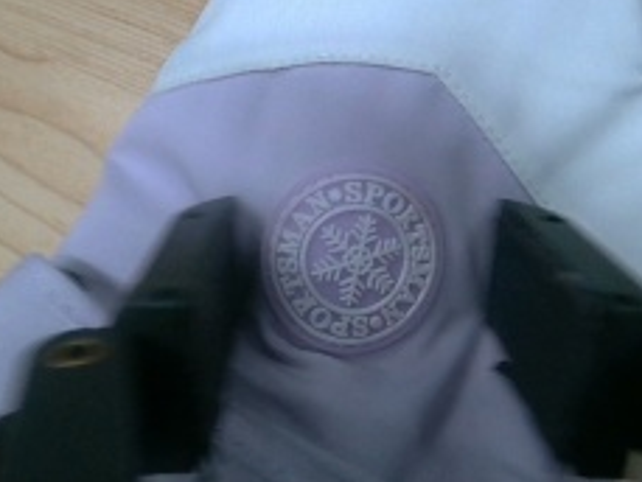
Pixel (262, 23) is farther from the camera than pixel (598, 354) by 3.4 cm.
The round snowflake badge @ (354, 262) lies at roughly 9.3 cm from the camera.
For pixel (180, 376) versus pixel (377, 161), the deeper object is pixel (377, 161).
The camera's distance to pixel (606, 40) comes out to 9.7 cm.
Pixel (528, 262) has a depth from the camera of 8.0 cm.
